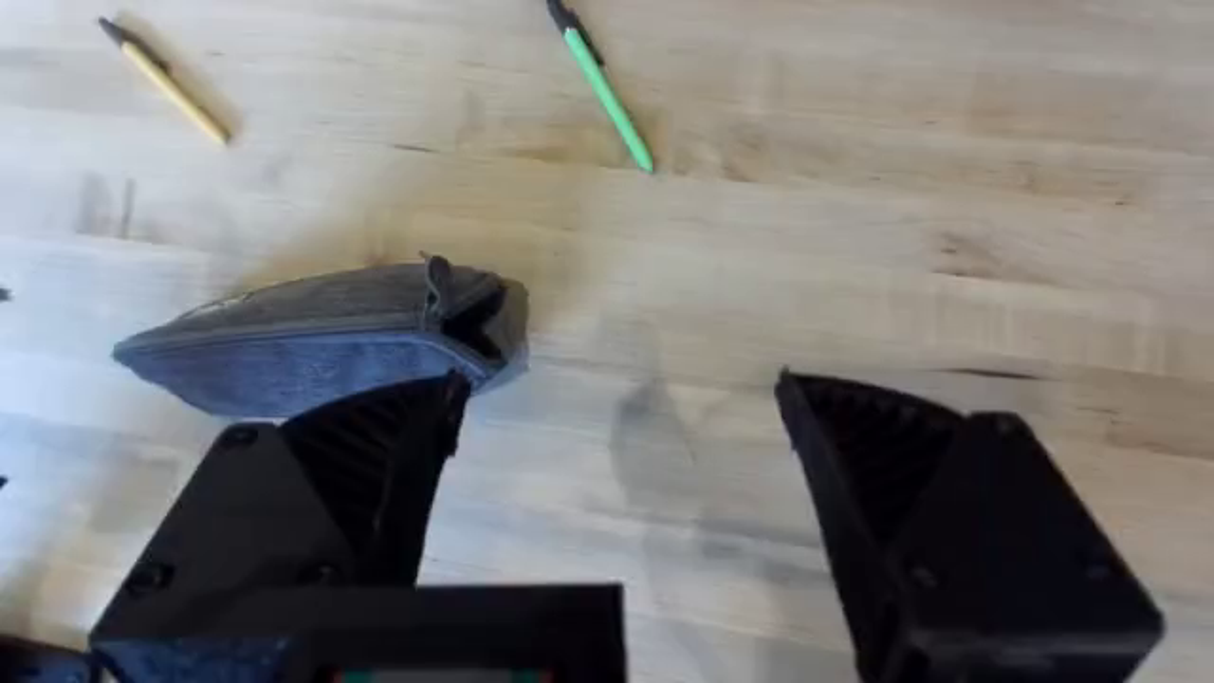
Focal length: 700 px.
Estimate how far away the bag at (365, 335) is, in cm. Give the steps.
True size: about 24.1 cm
Endpoints: (131, 368), (524, 313)
Size in pixels = sqrt((524 - 131)^2 + (368 - 313)^2) = 397 px
Depth = focal length * true size / size in pixels = 700 * 24.1 / 397 = 42.5 cm
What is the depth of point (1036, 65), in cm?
44.6
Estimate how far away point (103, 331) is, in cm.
50.8
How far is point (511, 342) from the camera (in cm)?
46.3
